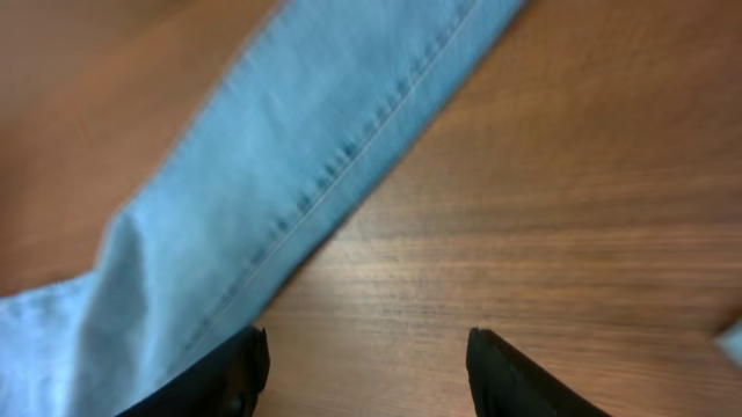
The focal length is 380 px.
Q1. How far across, left or right, is the pale-blue cloth at (x=336, y=87) from the jaws?
A1. Left 0.020 meters.

Q2. How far above or below the gripper's pointing line does the pale-blue cloth at (x=336, y=87) sit in the in-hand camera?
A2. Up 0.042 meters.

Q3. How far ahead along the tool axis is the pale-blue cloth at (x=336, y=87) from the TCP?
A3. Roughly 0.174 meters.

